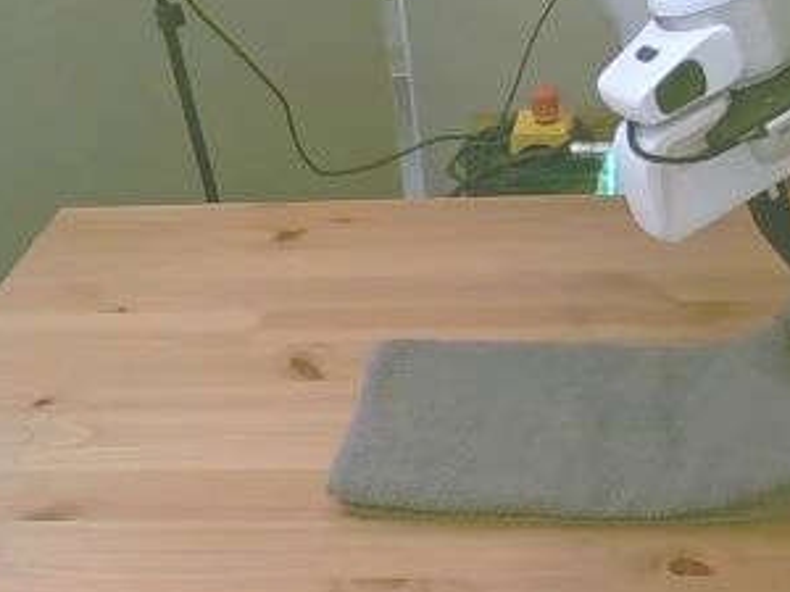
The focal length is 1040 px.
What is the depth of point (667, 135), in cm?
59.2
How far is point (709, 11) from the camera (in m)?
0.569
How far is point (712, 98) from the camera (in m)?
0.593
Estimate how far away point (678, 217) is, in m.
0.622
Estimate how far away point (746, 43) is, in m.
0.572
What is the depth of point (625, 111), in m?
0.592
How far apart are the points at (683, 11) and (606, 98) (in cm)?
7.0
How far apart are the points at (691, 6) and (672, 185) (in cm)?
10.5
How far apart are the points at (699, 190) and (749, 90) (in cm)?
6.5
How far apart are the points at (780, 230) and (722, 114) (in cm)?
9.9
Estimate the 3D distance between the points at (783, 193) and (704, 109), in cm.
9.3
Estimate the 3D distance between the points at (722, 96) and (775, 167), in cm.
6.6
